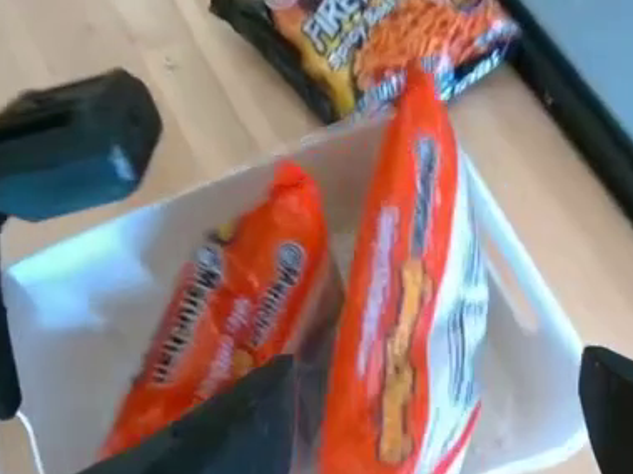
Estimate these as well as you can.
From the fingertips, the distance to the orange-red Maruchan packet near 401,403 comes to 0.041 m.
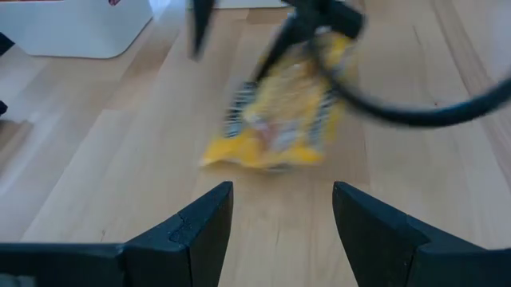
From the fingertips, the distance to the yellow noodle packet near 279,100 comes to 0.121 m.
